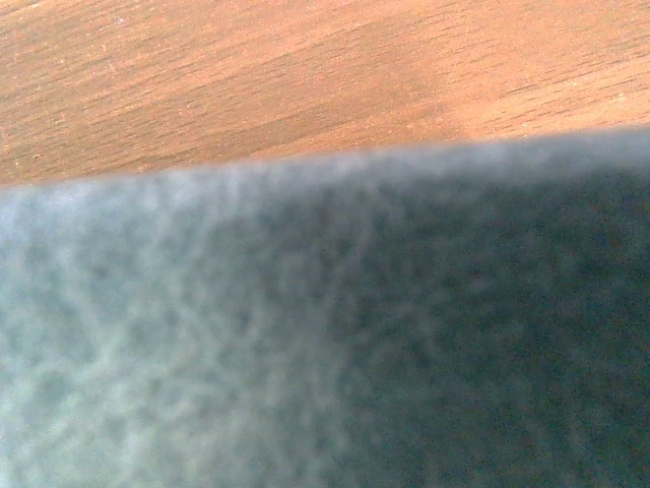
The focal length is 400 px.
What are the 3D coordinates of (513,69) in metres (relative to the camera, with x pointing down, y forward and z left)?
(-0.042, 0.094, -0.044)

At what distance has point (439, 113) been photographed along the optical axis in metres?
0.10

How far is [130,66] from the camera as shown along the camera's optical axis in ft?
0.34

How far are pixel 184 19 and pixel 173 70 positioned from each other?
0.01 metres

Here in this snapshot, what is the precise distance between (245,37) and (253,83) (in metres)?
0.01

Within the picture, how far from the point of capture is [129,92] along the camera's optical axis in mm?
105

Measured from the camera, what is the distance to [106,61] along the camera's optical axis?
0.345ft

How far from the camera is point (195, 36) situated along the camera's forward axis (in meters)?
0.10

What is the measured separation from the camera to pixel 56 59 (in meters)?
0.11

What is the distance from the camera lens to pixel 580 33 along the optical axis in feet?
0.30

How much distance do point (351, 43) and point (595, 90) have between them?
0.06 m

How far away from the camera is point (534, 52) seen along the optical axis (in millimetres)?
93

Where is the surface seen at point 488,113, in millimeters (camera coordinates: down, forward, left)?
(-32, 95, -39)

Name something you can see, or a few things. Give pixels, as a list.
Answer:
- grey lid [325, 336]

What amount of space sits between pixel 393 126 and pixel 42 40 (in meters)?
0.10
